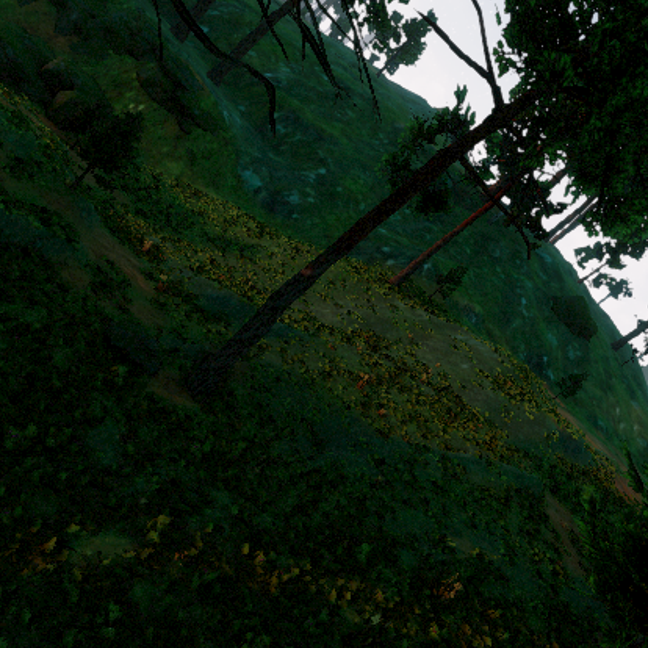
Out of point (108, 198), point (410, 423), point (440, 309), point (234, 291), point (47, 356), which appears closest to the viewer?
point (47, 356)

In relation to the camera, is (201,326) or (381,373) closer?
(201,326)

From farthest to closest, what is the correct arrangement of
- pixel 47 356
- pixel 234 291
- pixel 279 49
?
1. pixel 279 49
2. pixel 234 291
3. pixel 47 356

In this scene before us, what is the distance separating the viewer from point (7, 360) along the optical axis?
1269 centimetres

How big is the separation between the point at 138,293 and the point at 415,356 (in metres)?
15.1

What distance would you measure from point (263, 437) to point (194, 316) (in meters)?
6.56

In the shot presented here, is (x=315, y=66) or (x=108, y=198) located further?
(x=315, y=66)

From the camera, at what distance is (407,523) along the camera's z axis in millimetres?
14417

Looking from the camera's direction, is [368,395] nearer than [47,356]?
No

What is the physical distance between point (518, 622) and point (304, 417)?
9313 millimetres

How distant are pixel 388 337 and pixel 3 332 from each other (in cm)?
1980

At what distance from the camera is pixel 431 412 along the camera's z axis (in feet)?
69.4

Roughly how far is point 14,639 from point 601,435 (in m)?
48.2

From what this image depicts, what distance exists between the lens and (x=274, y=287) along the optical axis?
3071 centimetres

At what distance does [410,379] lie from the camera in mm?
23936

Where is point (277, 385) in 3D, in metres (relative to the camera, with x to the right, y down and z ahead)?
(-1.59, 2.32, 18.15)

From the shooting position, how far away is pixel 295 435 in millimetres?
16775

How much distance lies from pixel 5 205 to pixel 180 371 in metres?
6.84

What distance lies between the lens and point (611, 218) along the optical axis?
1151cm

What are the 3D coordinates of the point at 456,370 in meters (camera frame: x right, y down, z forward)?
(7.50, 2.69, 27.41)

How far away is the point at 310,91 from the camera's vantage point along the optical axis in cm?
5718

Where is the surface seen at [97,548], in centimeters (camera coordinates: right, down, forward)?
(-397, 402, 889)

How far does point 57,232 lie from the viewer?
1698 centimetres
